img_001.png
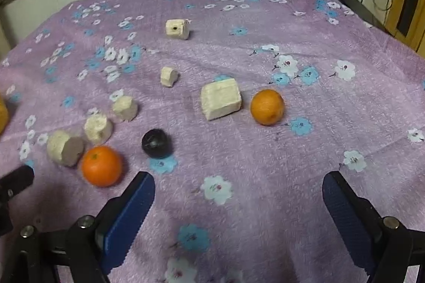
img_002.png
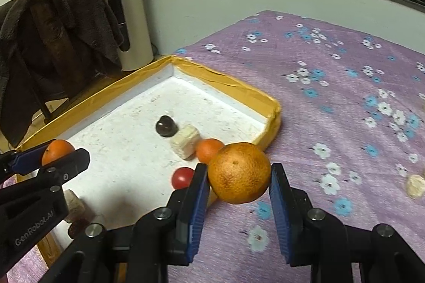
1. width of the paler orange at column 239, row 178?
3cm
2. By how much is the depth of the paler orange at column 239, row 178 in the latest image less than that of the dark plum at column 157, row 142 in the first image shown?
8cm
